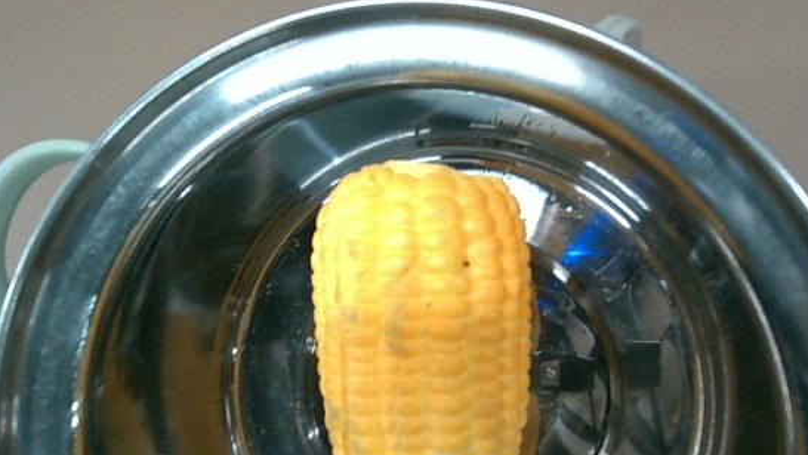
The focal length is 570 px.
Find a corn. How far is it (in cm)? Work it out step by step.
Position in the image: (419, 260)
Edges: (321, 386), (527, 386)
Size in the image = 527 − 321 = 206 px
Real size ≈ 4.4 cm
Distance = focal length × real size ÷ size in the image = 570 × 4.4 ÷ 206 = 12.2 cm
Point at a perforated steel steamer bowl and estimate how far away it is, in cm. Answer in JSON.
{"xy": [712, 378], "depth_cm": 17.5}
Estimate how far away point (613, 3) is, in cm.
27.0
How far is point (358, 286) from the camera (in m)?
0.114
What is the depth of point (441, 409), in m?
0.117
